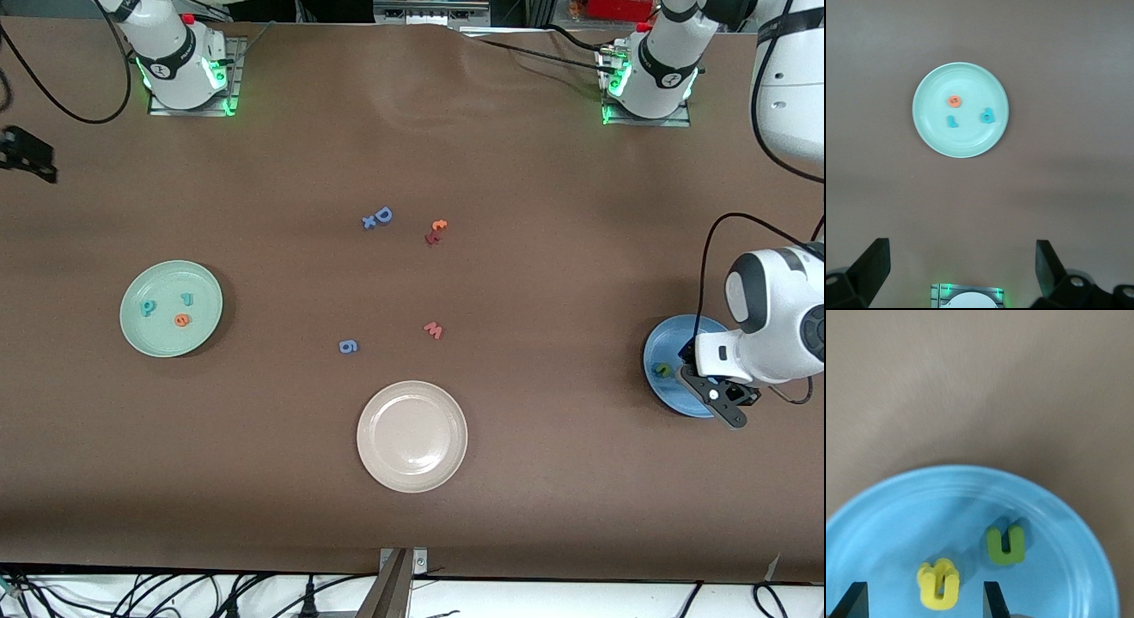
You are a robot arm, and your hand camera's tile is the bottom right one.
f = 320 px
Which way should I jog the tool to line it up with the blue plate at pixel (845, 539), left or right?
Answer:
Left.
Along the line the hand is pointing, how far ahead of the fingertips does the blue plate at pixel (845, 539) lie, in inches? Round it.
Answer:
1 inch.
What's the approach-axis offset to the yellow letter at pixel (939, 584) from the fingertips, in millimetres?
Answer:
30 millimetres.
